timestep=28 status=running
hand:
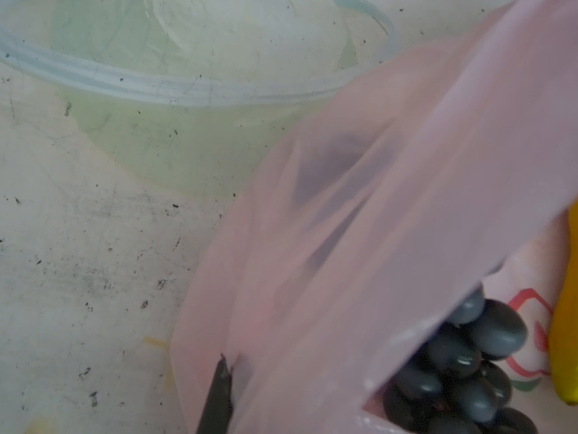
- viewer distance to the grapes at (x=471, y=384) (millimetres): 141
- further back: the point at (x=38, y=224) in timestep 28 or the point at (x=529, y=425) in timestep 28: point at (x=529, y=425) in timestep 28
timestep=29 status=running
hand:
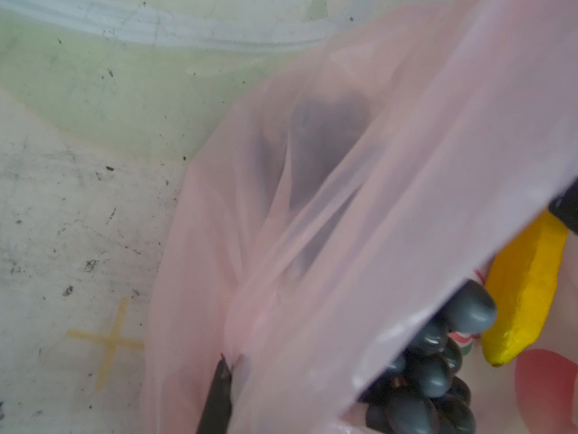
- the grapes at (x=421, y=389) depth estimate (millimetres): 147
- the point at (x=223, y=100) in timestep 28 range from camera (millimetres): 181
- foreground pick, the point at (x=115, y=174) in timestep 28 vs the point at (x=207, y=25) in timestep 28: point at (x=115, y=174) in timestep 28
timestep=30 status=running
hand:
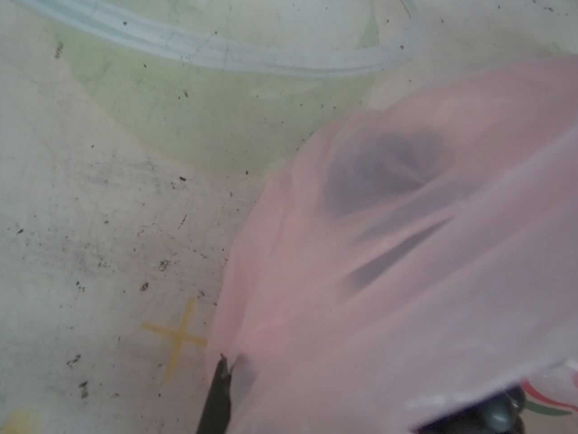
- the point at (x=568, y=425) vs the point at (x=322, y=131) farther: point at (x=568, y=425)
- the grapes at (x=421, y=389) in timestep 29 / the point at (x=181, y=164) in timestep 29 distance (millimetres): 142
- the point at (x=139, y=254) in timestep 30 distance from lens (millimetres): 125
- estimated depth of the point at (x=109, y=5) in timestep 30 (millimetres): 135
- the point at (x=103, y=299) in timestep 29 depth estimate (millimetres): 113
